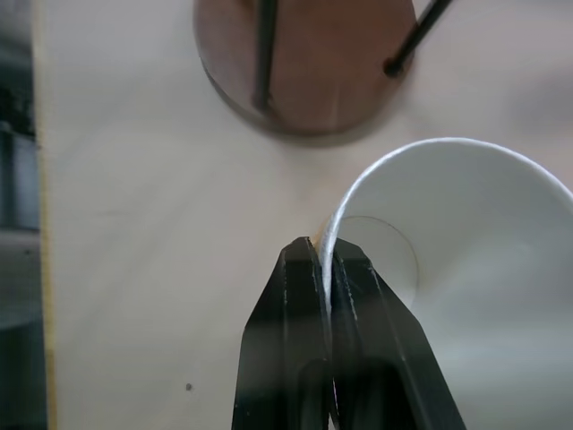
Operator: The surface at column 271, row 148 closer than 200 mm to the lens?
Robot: Yes.
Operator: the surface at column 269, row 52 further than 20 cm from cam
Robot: No.
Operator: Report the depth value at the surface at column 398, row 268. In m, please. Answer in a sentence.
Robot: From where the picture was taken, the surface at column 398, row 268 is about 0.144 m away.
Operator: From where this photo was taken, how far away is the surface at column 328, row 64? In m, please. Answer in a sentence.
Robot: The estimated depth of the surface at column 328, row 64 from the camera is 0.169 m.
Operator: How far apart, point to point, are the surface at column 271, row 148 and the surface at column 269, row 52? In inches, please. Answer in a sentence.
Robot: As the crow flies, the surface at column 271, row 148 to the surface at column 269, row 52 is 1.7 in.
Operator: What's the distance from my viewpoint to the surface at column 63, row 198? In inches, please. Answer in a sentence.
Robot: In this image, the depth of the surface at column 63, row 198 is roughly 6.2 in.
